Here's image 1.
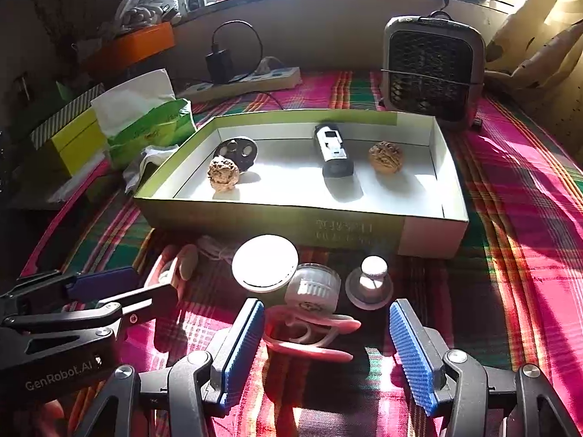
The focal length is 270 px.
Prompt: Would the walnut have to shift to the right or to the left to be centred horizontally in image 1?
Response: Left

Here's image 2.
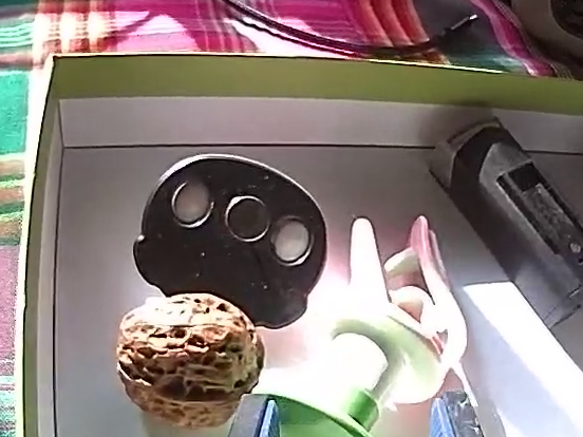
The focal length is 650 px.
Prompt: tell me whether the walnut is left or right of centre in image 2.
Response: Left

